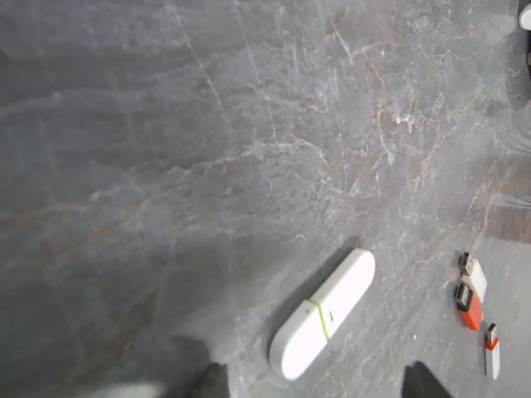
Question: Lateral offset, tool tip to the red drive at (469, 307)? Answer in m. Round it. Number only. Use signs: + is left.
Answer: -0.12

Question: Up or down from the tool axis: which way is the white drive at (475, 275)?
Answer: down

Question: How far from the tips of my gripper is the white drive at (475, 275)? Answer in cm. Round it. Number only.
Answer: 20

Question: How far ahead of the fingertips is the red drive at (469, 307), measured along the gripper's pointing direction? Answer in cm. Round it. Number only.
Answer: 12

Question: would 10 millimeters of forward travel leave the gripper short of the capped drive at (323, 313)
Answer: yes

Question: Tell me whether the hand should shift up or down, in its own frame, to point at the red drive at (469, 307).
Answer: down

